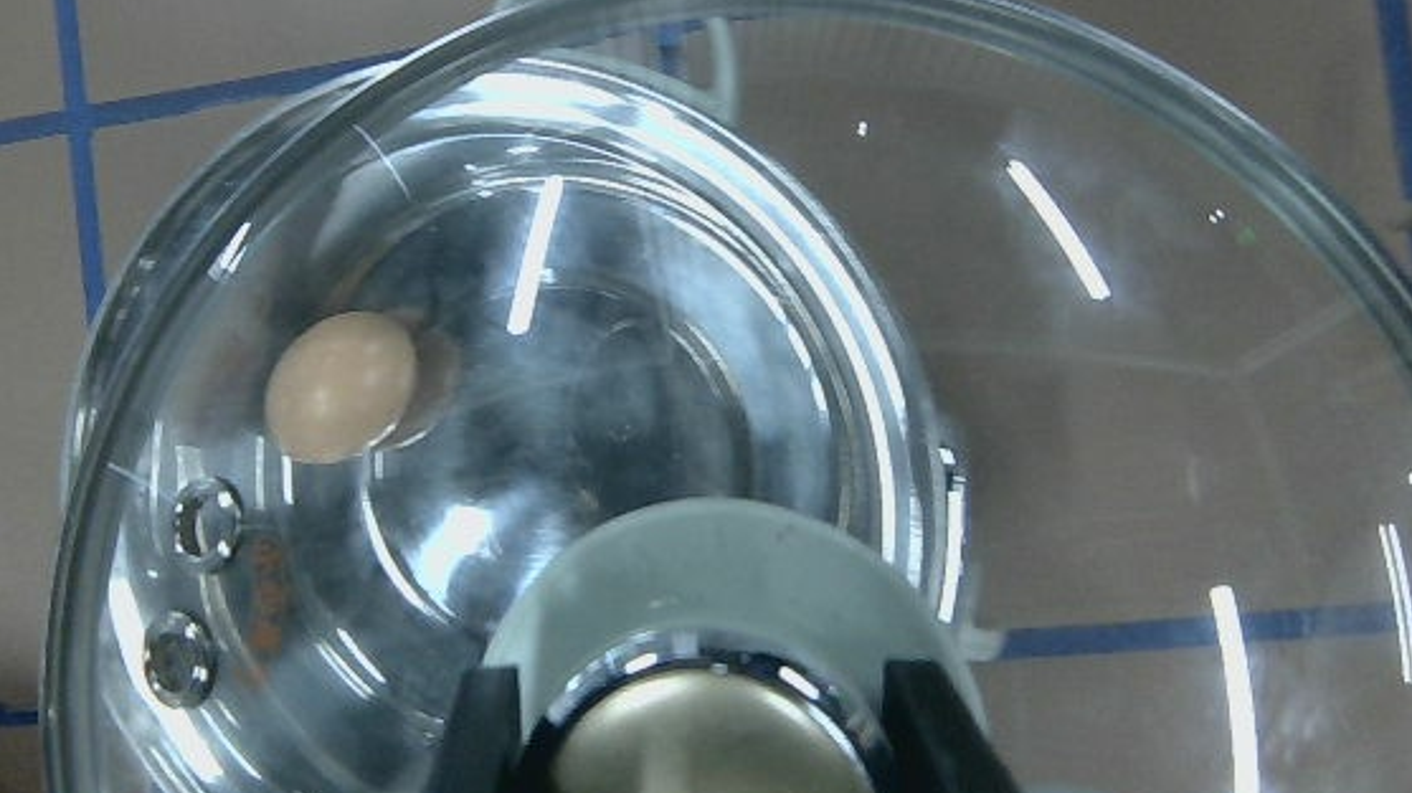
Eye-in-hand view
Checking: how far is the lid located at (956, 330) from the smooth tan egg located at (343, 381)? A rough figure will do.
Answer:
Just about 24 cm.
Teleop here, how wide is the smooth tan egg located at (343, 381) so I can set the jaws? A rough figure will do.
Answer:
The smooth tan egg located at (343, 381): about 3 cm.
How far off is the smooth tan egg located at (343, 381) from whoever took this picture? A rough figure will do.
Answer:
I'd estimate 25 cm.
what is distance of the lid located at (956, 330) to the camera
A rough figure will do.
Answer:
Roughly 41 cm from the viewpoint.
